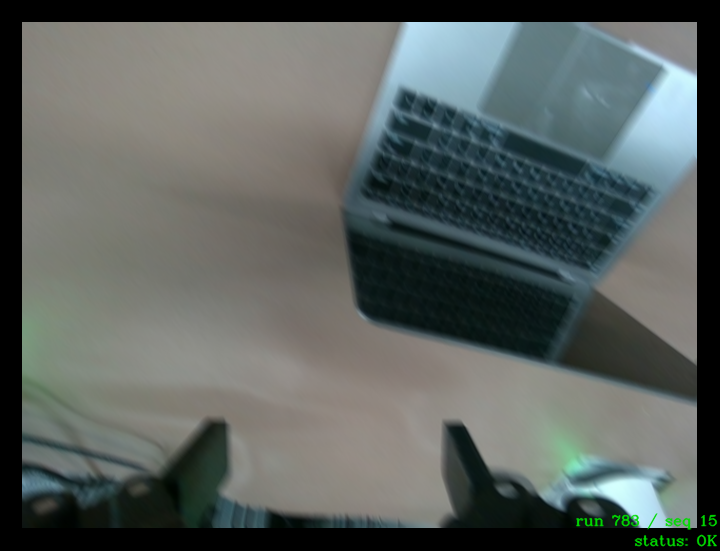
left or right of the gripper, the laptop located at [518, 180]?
With respect to the fingers, the laptop located at [518, 180] is located on the right.
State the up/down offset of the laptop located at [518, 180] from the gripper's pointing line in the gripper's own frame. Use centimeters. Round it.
The up/down offset of the laptop located at [518, 180] from the tool axis, in the end effector's frame, is 14 cm up.
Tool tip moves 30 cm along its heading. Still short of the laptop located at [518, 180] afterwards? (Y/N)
N.
